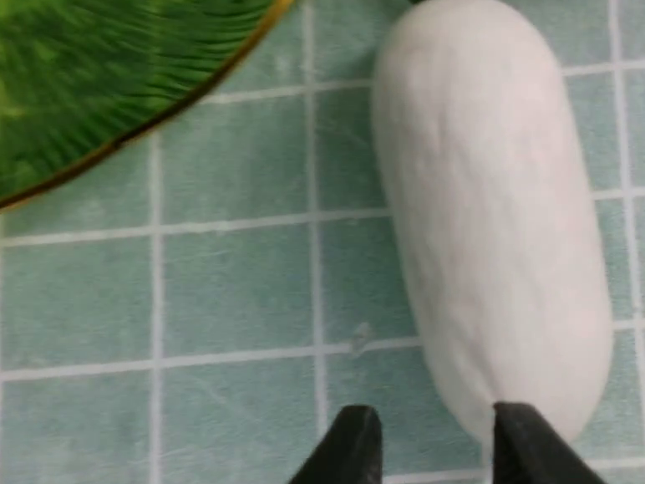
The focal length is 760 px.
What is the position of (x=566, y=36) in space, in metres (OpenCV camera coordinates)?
(0.075, -0.063, 0.228)

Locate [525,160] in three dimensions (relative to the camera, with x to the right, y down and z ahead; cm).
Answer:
(4.8, -1.9, 17.6)

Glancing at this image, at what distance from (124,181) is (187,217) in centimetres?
2.2

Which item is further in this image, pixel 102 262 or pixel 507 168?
pixel 102 262

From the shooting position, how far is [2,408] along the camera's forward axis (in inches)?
8.99

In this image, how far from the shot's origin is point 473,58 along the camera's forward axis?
0.18 metres

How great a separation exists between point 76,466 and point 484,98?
15.2 centimetres

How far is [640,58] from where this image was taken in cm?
22.5

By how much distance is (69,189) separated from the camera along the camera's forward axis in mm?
238

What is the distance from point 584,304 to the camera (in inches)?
6.92

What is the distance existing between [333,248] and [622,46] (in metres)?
0.11

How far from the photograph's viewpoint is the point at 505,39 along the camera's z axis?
18.5cm

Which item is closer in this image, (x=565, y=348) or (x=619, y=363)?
(x=565, y=348)

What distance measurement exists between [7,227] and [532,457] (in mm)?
190

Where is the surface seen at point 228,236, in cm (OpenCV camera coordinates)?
(-2.8, -0.1, 23.0)

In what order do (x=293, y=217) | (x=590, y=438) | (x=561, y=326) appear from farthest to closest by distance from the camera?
(x=293, y=217), (x=590, y=438), (x=561, y=326)

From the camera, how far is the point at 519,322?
172 millimetres

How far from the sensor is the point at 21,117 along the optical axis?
0.780ft

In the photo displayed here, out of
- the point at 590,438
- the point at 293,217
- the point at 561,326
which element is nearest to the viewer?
the point at 561,326

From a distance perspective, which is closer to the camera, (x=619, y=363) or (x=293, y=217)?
(x=619, y=363)

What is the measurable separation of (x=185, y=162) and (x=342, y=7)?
6.7 cm

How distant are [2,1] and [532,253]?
0.18 m

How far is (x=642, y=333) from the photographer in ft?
0.68
